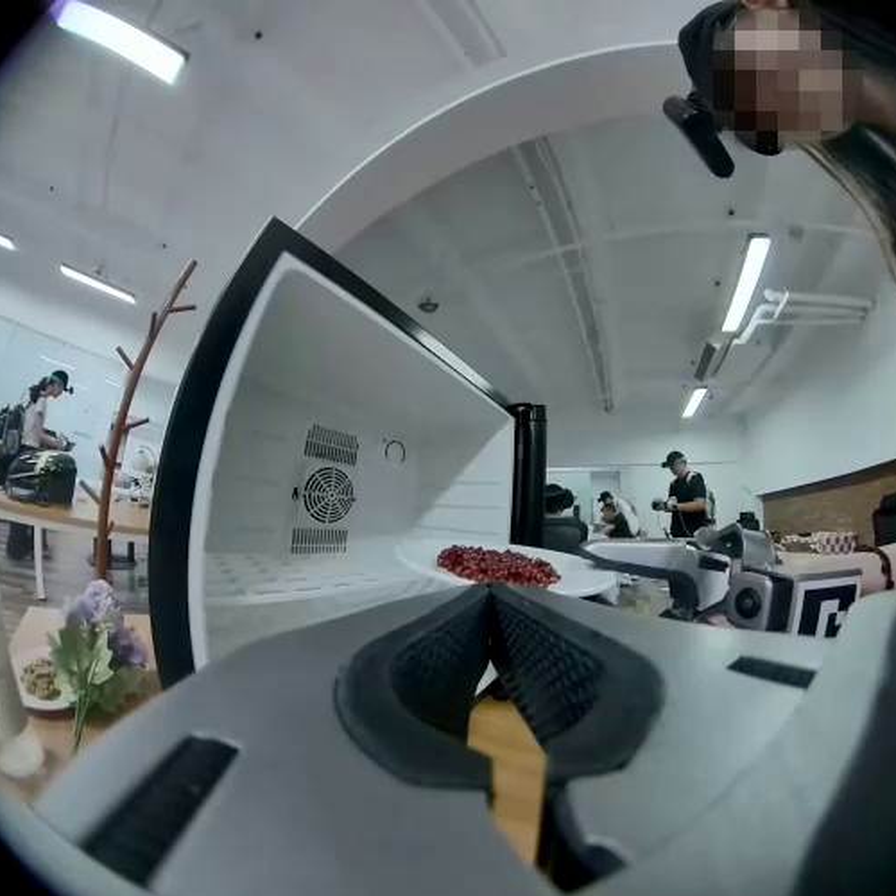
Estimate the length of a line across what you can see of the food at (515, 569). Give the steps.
Actual span ≈ 8.2 cm
Edges: (437, 559), (560, 575)
Span in pixels = √((560 − 437)² + (575 − 559)²) = 124 px
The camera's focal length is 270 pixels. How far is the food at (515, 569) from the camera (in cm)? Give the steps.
Depth = focal length × actual span / span in pixels = 270 × 8.2 / 124 = 17.9 cm
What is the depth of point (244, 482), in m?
0.263
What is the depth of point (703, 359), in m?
2.536
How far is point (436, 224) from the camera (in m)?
1.933
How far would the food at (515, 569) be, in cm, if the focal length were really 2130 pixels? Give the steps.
Depth = focal length × actual span / span in pixels = 2130 × 8.2 / 124 = 140.9 cm
